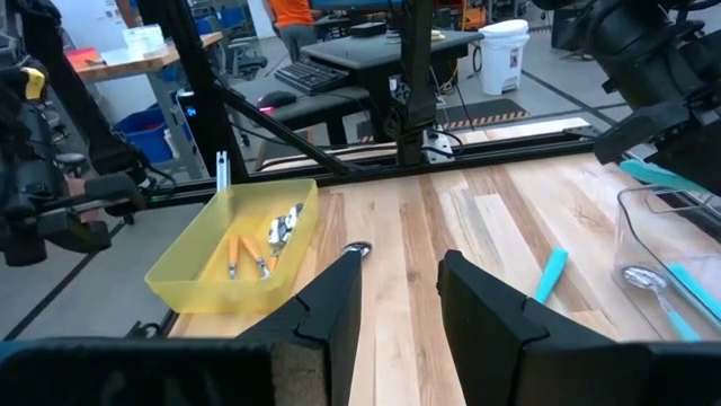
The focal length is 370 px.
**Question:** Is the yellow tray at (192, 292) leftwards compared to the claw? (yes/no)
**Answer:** yes

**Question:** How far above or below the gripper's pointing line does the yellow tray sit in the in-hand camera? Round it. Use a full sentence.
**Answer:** For the arm to point straight at the yellow tray, its up/down shift in the gripper's own frame is 22 centimeters down.

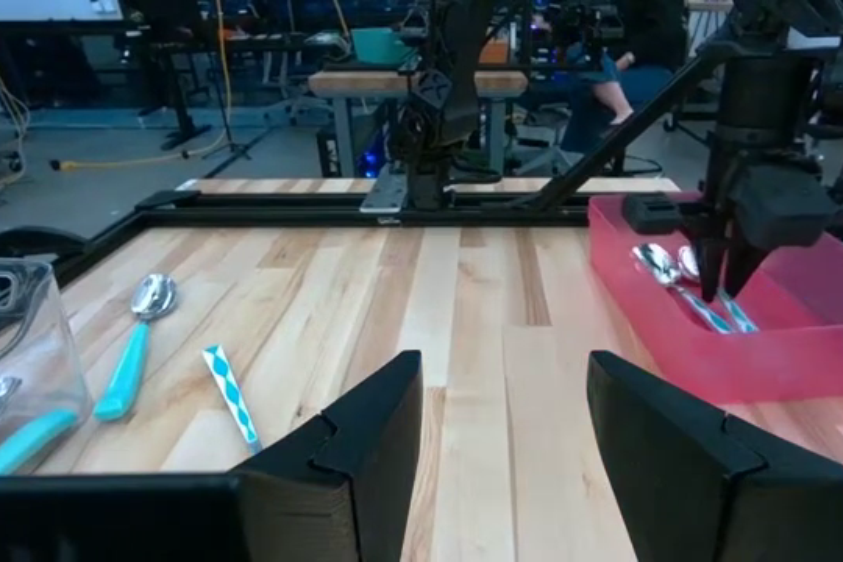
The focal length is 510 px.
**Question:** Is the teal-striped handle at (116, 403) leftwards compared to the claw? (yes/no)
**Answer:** yes

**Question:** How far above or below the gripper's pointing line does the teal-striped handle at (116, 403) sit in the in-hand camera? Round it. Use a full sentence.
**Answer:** For the arm to point straight at the teal-striped handle at (116, 403), its up/down shift in the gripper's own frame is 14 centimeters down.

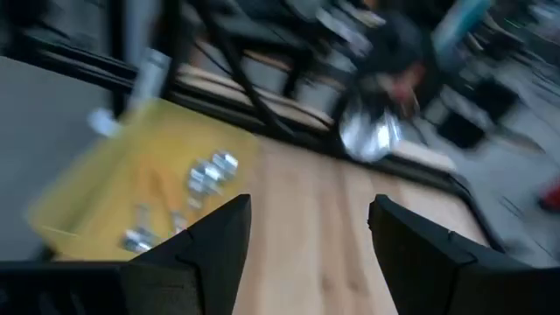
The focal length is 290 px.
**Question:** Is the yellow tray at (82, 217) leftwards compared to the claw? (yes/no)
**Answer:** yes

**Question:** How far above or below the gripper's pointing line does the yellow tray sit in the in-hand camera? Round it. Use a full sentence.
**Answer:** For the arm to point straight at the yellow tray, its up/down shift in the gripper's own frame is 13 centimeters down.

